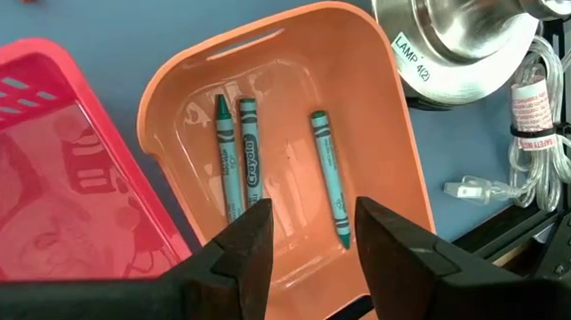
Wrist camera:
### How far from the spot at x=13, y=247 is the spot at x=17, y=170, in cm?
about 3.6 cm

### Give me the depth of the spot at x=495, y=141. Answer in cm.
about 25.3 cm

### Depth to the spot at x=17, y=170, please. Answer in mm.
about 140 mm

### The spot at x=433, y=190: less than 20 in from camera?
yes

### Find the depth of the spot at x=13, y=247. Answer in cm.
about 14.5 cm

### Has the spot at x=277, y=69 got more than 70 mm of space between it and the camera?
yes

